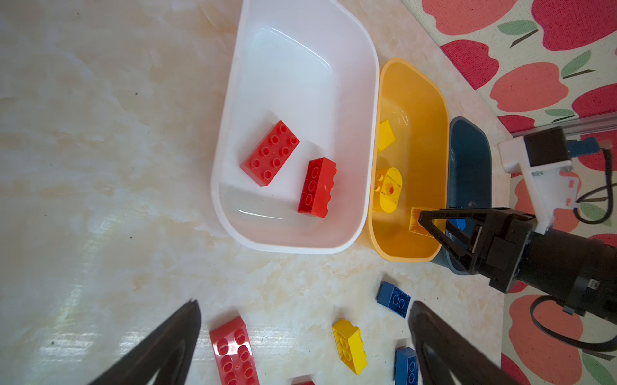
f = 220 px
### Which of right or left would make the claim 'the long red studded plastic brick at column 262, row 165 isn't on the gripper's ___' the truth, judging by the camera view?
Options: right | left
right

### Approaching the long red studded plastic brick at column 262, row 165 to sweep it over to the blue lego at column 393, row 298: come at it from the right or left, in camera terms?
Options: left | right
left

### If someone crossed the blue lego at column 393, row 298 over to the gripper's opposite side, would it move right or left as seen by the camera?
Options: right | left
left

